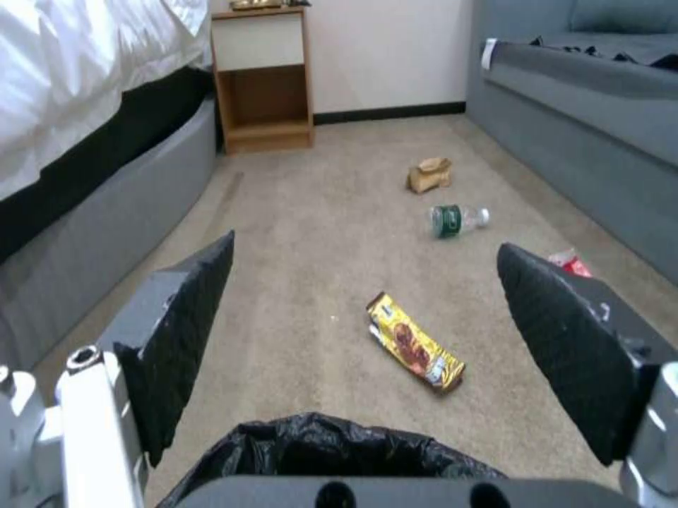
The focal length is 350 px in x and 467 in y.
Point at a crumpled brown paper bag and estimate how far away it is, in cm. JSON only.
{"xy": [429, 173], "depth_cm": 115.6}
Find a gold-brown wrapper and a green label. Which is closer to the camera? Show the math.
Gold-brown wrapper: pixel (416, 351), depth ≈ 62.3 cm
Green label: pixel (456, 218), depth ≈ 89.6 cm
Comparison: 62.3 < 89.6
Answer: gold-brown wrapper
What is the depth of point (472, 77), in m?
1.706
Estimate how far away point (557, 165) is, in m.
1.073
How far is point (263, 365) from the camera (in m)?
0.633
